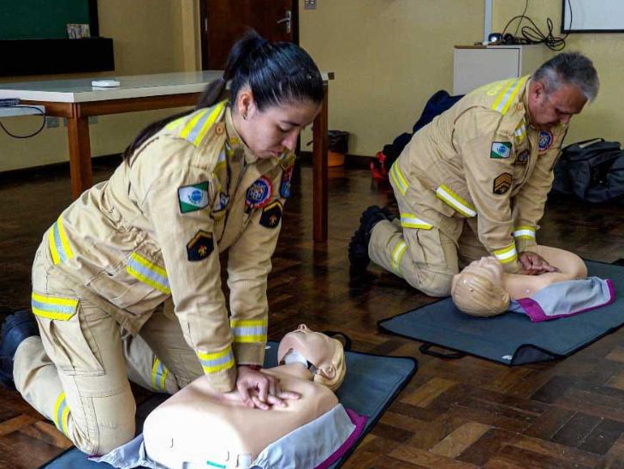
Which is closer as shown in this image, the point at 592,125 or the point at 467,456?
the point at 467,456

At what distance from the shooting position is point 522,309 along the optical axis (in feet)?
9.34

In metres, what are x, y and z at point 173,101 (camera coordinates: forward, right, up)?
(3.18, -0.54, 0.51)

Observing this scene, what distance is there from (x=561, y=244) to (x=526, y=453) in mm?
2109

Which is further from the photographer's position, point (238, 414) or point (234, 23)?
point (234, 23)

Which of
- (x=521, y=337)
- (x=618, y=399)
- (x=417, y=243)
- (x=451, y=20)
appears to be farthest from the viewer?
(x=451, y=20)

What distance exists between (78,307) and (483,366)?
120 centimetres

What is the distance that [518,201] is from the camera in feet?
10.4

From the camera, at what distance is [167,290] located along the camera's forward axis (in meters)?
1.89

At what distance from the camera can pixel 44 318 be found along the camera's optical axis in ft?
6.24

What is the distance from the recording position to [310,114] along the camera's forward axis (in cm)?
166

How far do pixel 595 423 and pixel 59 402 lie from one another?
1327mm

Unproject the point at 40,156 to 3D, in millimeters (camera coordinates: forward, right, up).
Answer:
(5933, -1957, 562)

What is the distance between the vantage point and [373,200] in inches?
197

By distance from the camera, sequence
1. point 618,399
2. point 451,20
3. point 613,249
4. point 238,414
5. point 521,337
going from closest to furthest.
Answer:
point 238,414, point 618,399, point 521,337, point 613,249, point 451,20

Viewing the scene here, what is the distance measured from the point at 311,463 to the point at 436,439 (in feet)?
1.12

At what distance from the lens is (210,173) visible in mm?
1683

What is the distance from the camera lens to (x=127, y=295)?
1883 mm

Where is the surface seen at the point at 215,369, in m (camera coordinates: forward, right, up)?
(1.81, -0.21, -0.30)

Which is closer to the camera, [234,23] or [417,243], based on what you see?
[417,243]

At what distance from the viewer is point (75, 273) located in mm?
1847

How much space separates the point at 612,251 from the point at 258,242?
2.34 m

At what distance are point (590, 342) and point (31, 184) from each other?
13.3 feet
